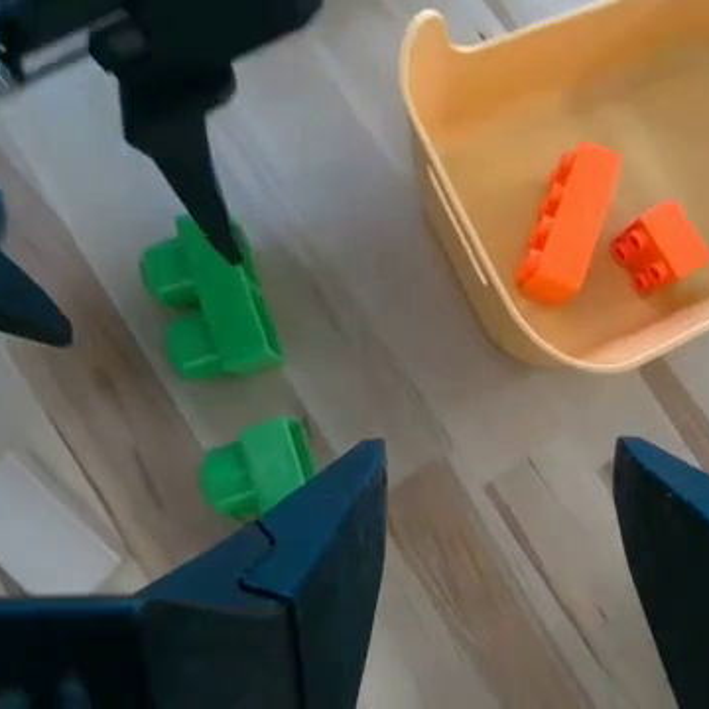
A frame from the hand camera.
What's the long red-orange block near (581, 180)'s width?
27 millimetres
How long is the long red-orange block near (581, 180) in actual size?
71 millimetres
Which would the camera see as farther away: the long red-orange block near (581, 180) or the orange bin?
The orange bin
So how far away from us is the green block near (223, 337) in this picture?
243 millimetres
